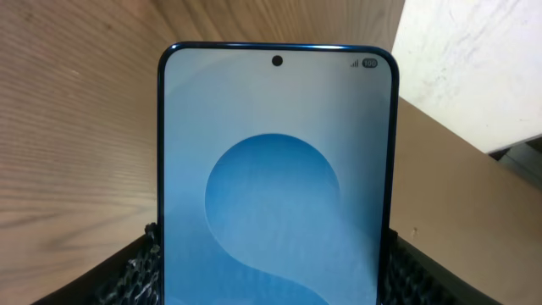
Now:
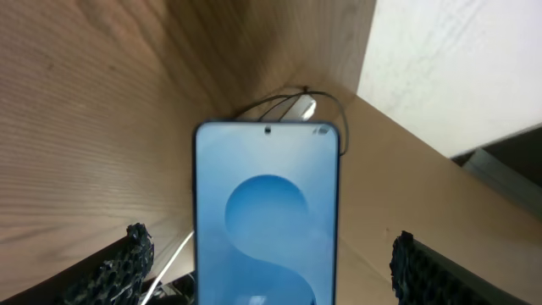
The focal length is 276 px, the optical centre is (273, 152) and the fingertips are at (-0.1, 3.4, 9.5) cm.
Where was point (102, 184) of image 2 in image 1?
[106, 168]
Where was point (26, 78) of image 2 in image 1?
[2, 30]
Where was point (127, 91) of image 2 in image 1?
[128, 59]
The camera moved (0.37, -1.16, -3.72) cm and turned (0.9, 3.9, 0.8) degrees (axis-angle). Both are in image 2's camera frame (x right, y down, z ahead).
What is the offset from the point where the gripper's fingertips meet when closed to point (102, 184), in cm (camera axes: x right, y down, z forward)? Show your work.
In image 1: (106, 168)
Lens distortion: small
Without the rotation = (106, 168) rotated by (-0.9, -3.9, -0.8) degrees = (79, 176)
Parallax in x = 79 - 102 = -23 px
Pixels from centre = 79 - 273 = -194 px
Depth = (focal length * move right - pixels from centre * move ahead) / parallax = (276 * 0.37 - (-194) * (-3.72)) / (-23) = (102.12 - 721.68) / (-23) = -619.56 / (-23) = 26.9 cm
Right of the camera ≈ -16.8 cm
Down from the camera ≈ 3.1 cm
Offset = (right, down, depth) - fingertips = (-16.8, 3.1, 26.9) - (-0.1, 3.4, 9.5) = (-16.7, -0.3, 17.4) cm
Would the fingertips close on that exact spot? no
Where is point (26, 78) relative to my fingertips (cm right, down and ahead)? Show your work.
In image 1: (2, 30)
Lens distortion: small
Without the rotation = (2, 30) rotated by (-0.9, -3.9, -0.8) degrees = (-37, 31)
Parallax in x = -37 - 26 = -63 px
Pixels from centre = -37 - 273 = -310 px
Depth = (focal length * move right - pixels from centre * move ahead) / parallax = (276 * 0.37 - (-310) * (-3.72)) / (-63) = (102.12 - 1153.2) / (-63) = -1051.08 / (-63) = 16.7 cm
Right of the camera ≈ -15.1 cm
Down from the camera ≈ -4.5 cm
Offset = (right, down, depth) - fingertips = (-15.1, -4.5, 16.7) - (-0.1, 3.4, 9.5) = (-15.0, -7.9, 7.2) cm
Would the fingertips close on that exact spot? no
